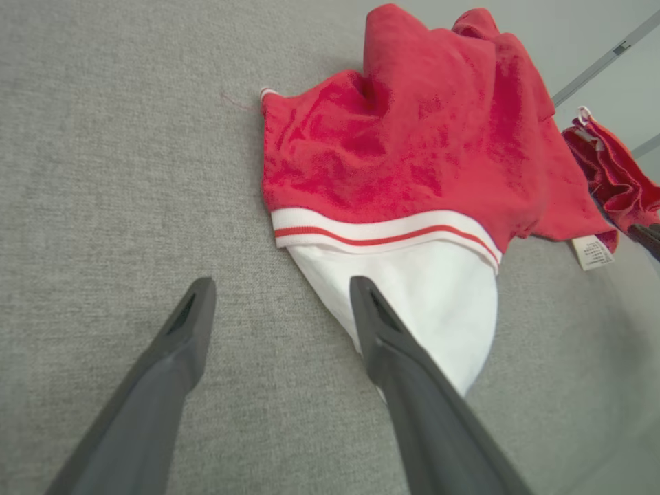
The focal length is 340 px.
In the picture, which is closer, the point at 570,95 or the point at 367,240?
the point at 367,240

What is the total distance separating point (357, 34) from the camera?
321 mm

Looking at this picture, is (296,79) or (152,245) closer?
(152,245)

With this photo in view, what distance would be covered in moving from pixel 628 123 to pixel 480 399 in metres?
1.371

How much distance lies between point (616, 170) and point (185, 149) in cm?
50.6

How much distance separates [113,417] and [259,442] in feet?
0.227

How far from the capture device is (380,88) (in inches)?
7.25

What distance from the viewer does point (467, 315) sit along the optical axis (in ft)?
0.534

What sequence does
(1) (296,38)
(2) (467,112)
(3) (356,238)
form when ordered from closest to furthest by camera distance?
(3) (356,238) → (2) (467,112) → (1) (296,38)

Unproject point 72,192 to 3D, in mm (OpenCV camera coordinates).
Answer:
(-93, -21, 112)

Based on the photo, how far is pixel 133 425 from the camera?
59mm

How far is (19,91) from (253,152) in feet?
0.324

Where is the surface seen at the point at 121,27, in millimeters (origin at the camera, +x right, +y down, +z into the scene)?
(-108, -115, 165)

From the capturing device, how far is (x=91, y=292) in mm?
102

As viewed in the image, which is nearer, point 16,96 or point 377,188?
point 16,96

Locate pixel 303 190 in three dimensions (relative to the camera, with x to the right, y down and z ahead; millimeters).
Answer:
(-13, -27, 160)

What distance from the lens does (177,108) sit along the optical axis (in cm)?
15.6

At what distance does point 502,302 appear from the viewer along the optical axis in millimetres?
232

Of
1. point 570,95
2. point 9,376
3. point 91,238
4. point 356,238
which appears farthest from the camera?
point 570,95

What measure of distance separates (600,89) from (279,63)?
1377 millimetres

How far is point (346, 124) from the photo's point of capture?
178 millimetres

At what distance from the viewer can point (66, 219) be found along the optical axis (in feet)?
0.351

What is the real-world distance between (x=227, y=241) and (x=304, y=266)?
0.117ft
